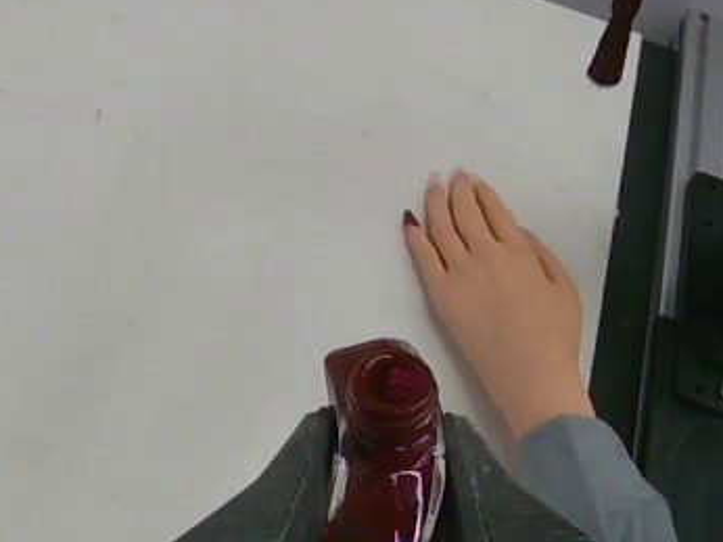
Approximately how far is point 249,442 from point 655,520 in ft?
0.68

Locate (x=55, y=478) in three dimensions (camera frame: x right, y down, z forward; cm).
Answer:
(-14.9, 10.1, 39.9)

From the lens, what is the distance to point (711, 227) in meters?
0.56

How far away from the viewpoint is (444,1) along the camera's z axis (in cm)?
67.5

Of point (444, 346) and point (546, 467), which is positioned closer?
point (546, 467)

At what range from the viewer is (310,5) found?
0.64m

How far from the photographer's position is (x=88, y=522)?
0.39 m

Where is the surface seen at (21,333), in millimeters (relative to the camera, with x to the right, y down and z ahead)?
(-181, 34, 443)

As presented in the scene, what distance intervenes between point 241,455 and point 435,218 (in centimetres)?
19.7

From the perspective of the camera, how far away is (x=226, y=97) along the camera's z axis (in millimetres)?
570

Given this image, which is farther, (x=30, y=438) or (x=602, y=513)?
(x=30, y=438)

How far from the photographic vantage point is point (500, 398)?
442 millimetres

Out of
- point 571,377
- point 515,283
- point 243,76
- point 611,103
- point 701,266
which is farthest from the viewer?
point 611,103

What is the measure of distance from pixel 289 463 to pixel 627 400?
410 millimetres

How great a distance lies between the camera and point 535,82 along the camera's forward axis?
2.086 ft

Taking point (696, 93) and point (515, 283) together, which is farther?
point (696, 93)

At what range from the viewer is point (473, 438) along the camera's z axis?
13.0 centimetres

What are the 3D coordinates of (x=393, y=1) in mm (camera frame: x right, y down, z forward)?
(26, -211, 663)

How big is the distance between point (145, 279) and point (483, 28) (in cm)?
35.0

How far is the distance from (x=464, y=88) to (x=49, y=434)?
37.8 centimetres

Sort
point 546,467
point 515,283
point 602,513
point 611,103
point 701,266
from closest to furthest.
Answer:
point 602,513 < point 546,467 < point 515,283 < point 701,266 < point 611,103

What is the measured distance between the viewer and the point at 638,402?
0.48m

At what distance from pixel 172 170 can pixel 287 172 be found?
0.236ft
